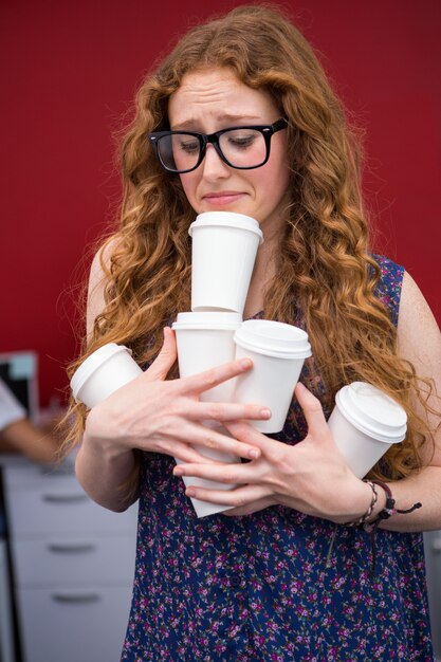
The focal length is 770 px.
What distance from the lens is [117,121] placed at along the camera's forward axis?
3260 millimetres

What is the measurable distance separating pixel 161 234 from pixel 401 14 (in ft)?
7.25

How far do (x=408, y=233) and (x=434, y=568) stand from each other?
130 cm

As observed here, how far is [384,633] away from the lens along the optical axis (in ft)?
3.93

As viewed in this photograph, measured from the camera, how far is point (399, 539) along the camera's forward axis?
1.28 m

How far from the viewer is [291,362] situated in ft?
3.30

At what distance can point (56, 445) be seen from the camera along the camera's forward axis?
9.81 ft

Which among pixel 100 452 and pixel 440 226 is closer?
pixel 100 452

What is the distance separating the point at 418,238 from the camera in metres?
3.10

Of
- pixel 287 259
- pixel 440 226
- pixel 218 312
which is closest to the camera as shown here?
pixel 218 312

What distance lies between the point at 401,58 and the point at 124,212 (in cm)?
212

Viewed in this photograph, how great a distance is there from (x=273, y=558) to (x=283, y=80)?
0.72 m

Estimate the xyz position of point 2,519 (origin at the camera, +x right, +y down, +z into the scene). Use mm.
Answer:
(-865, 750, 3062)

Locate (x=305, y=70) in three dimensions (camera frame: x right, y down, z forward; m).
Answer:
(0.13, -0.41, 1.21)

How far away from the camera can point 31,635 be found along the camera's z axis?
3.06 m

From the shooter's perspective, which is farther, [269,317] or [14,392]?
[14,392]

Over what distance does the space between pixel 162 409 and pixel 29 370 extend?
230 centimetres

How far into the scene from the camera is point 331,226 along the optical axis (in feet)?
4.03

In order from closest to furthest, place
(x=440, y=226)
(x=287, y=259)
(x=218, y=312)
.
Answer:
(x=218, y=312) → (x=287, y=259) → (x=440, y=226)

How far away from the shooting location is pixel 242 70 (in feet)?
3.74

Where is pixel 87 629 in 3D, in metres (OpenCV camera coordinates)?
(-0.52, 1.18, 3.04)

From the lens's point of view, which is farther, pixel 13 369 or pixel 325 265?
pixel 13 369

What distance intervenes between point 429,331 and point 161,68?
23.9 inches
